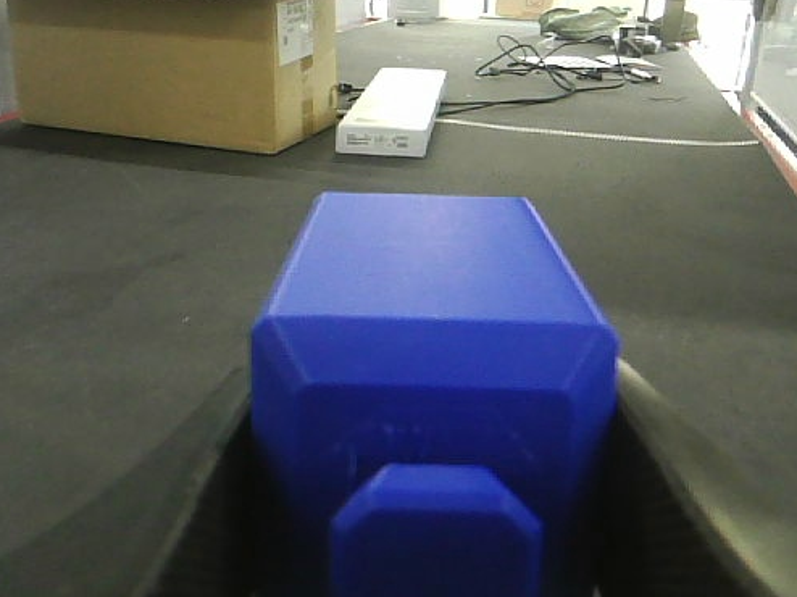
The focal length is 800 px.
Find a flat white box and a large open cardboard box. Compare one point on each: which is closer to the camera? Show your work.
Flat white box: at (392, 110), depth ~ 132.2 cm
Large open cardboard box: at (150, 62), depth ~ 119.6 cm
Depths: 119.6 < 132.2
Answer: large open cardboard box
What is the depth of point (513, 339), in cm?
9.6
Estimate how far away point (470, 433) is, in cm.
9.2
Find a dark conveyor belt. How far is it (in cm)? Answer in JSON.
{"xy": [86, 281], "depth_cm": 75.7}
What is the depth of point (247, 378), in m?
0.109
